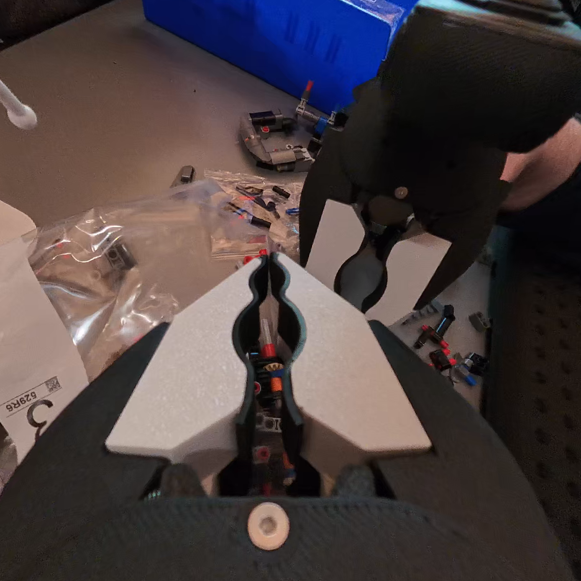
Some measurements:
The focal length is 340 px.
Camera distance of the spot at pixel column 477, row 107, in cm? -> Maybe 8.1 cm.
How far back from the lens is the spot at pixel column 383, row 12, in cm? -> That's 42.9 cm.
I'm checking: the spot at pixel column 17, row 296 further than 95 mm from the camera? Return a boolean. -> true
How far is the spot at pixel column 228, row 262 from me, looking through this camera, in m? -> Estimated at 0.257 m.
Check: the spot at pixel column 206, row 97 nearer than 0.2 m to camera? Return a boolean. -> false
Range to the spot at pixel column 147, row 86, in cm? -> The depth is 33.0 cm.
